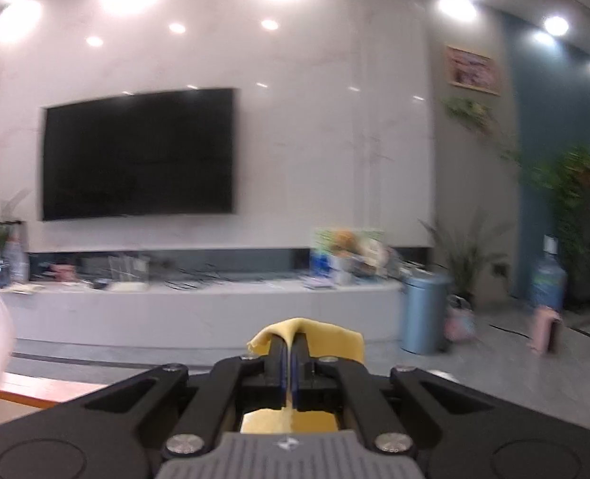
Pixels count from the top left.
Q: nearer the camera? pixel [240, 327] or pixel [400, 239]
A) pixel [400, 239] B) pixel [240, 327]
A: B
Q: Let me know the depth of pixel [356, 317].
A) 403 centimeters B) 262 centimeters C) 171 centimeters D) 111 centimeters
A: C
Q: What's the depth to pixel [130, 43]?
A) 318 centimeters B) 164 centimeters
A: B
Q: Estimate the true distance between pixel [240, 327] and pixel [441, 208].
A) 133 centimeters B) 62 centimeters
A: A
